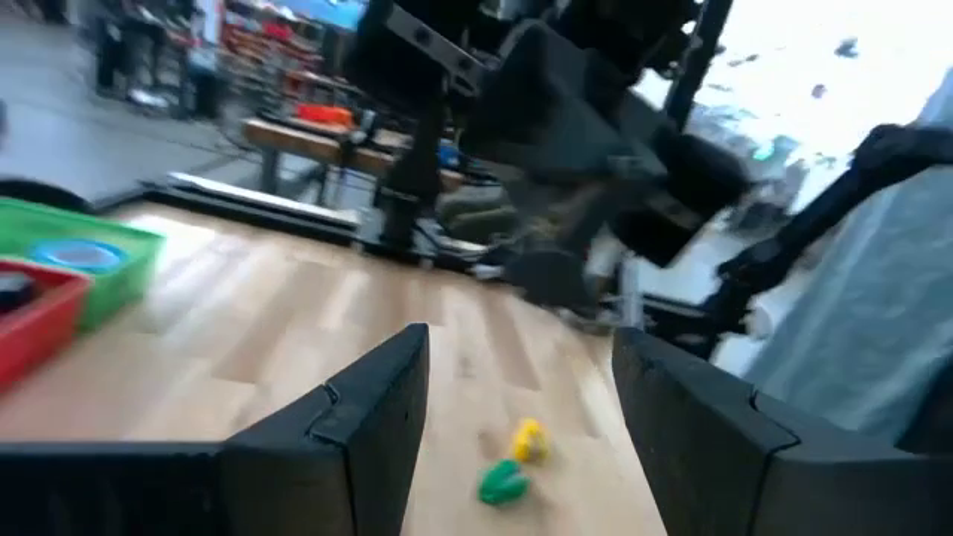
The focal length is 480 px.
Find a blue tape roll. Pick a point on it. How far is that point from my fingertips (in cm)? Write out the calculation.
Where the fingertips would meet: at (525, 358), depth ~ 11.0 cm
Blue tape roll: at (87, 255), depth ~ 42.6 cm
Forward = object depth - fingertip depth = 42.6 - 11.0 = 31.6 cm
Right of the fingertips ~ -36.2 cm
Down from the fingertips ~ -3.6 cm
Straight-line distance = sqrt(forward**2 + right**2 + down**2) = sqrt(31.6**2 + (-36.2)**2 + (-3.6)**2) = 48.2 cm
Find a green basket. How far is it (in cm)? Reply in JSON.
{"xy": [34, 224], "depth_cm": 44.8}
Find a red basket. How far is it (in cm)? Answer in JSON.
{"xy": [37, 328], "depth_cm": 32.1}
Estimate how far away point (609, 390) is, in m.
0.552
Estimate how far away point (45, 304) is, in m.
0.331
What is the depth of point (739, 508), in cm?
6.4
